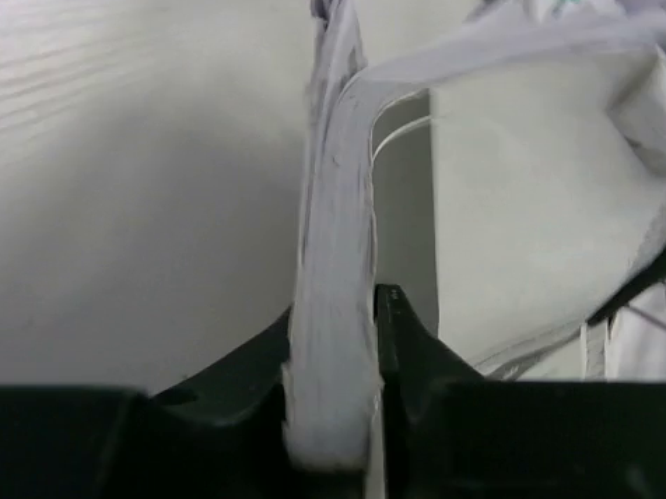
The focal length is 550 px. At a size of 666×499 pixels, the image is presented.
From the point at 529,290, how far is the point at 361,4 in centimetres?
18.9

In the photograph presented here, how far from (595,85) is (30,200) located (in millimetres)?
181

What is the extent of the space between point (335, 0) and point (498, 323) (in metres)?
0.131

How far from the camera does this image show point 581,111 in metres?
0.171

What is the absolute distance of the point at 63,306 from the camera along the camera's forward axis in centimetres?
18.0

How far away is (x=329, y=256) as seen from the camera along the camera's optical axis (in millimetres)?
94

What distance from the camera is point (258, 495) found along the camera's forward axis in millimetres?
63

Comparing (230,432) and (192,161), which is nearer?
(230,432)

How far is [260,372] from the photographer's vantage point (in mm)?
88

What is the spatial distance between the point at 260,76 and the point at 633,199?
6.39 inches

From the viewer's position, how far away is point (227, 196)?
0.750ft

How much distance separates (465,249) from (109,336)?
0.124 metres

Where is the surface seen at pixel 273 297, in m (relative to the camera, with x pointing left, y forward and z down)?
(0.026, 0.247, 0.021)

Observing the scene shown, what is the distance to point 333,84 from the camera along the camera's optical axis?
11.7 centimetres

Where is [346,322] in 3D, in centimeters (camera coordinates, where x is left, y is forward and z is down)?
(-0.2, 8.8, 1.2)

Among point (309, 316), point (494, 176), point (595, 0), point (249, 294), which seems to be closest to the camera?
point (309, 316)

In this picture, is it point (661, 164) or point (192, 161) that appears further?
point (192, 161)

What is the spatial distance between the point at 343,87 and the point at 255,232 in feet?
0.429

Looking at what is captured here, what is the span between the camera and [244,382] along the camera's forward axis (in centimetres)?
8.4

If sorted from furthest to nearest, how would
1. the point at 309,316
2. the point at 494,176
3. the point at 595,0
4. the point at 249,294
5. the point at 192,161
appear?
the point at 595,0
the point at 249,294
the point at 192,161
the point at 494,176
the point at 309,316

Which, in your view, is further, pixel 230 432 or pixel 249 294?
pixel 249 294

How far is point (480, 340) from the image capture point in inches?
8.08

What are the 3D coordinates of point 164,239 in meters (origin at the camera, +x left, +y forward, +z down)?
(0.062, 0.207, -0.004)
